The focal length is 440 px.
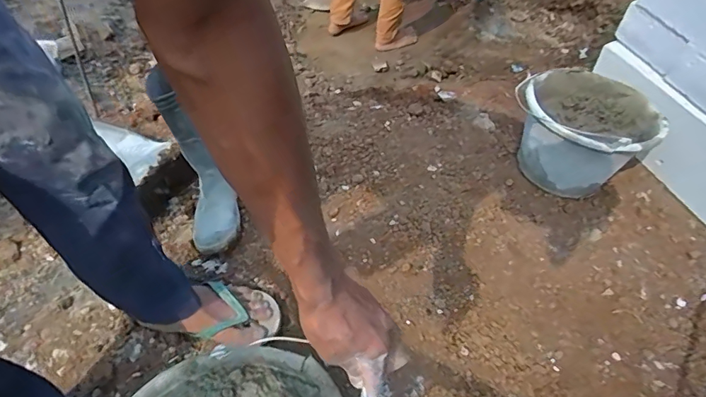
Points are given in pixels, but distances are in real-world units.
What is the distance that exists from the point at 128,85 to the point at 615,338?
1.665m

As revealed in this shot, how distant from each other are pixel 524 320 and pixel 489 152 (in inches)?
18.22

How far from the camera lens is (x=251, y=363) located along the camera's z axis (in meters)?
0.596

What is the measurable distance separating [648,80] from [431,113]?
0.546m

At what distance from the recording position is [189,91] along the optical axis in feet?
0.957

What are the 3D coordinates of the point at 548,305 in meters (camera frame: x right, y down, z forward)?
(0.398, 0.218, 0.891)

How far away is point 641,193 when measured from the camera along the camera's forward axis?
107.9 cm

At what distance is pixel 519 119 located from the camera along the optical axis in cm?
127.9

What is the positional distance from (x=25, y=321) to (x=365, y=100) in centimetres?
99.2

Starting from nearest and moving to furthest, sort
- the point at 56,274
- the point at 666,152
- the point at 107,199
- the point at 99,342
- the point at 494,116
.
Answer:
the point at 107,199
the point at 99,342
the point at 56,274
the point at 666,152
the point at 494,116

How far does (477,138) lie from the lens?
122.1 centimetres

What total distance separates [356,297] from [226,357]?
10.94 inches

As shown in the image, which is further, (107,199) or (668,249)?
(668,249)

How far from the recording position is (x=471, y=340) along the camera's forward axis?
2.716ft

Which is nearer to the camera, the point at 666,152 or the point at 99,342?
the point at 99,342

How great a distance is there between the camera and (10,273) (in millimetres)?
937

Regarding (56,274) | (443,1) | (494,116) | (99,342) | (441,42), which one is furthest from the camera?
(443,1)

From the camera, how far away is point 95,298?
34.58 inches

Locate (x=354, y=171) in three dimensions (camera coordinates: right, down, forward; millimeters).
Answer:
(3, -67, 1082)

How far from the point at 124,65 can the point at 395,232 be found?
1.295 metres

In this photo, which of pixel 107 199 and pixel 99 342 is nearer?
pixel 107 199

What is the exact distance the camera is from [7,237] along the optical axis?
3.307 feet

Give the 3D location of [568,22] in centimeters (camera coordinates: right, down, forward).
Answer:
(101.6, -82.9, 206.5)
